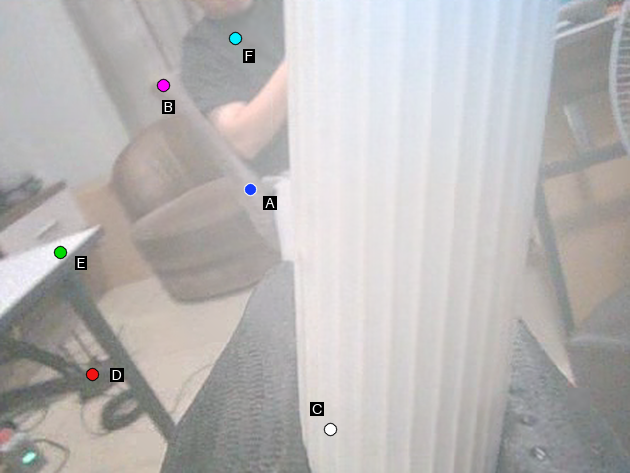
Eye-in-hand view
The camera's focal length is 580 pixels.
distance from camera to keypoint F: 134 cm
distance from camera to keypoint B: 127 cm
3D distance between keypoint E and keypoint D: 22 cm
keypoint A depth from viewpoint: 134 cm
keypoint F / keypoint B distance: 21 cm
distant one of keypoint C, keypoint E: Keypoint E
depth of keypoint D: 92 cm
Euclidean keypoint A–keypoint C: 130 cm
